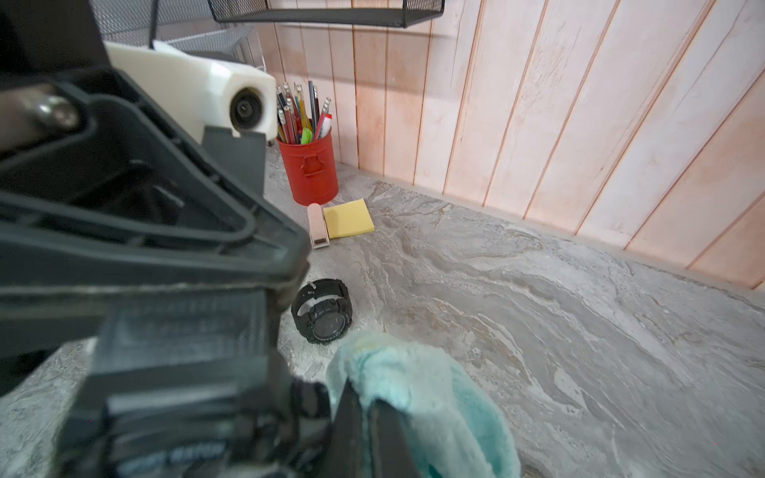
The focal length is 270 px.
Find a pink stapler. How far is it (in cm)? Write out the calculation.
Location: (318, 231)
Endpoints: (314, 203), (321, 247)
Span in pixels = sqrt((321 - 314)^2 + (247 - 203)^2) = 45 px
True span ≈ 7.0 cm
Distance from the camera = focal length * true span / span in pixels = 270 * 7.0 / 45 = 42.0 cm
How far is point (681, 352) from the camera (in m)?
0.287
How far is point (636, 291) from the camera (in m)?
0.340
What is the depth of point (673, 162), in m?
0.333
